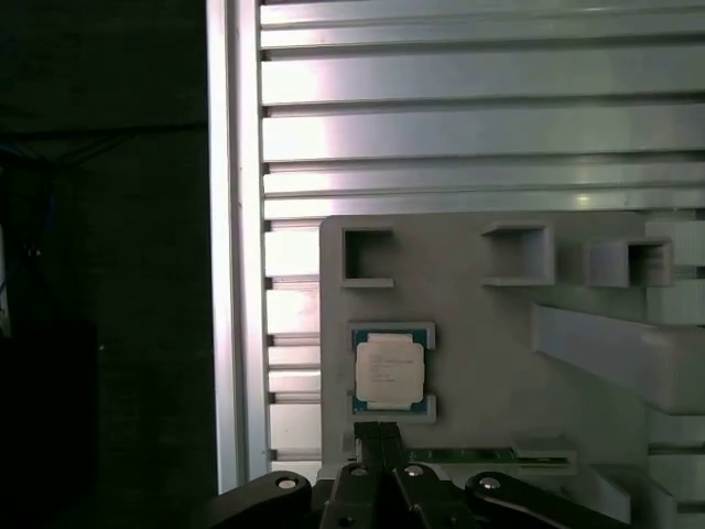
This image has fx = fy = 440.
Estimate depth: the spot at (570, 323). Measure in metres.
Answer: 0.241 m
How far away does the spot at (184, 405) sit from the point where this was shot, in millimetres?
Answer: 1151 mm
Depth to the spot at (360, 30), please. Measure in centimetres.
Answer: 30.2 cm
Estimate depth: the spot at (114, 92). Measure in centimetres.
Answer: 116.7 cm
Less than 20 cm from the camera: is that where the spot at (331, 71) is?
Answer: no
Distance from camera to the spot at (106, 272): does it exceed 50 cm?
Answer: yes
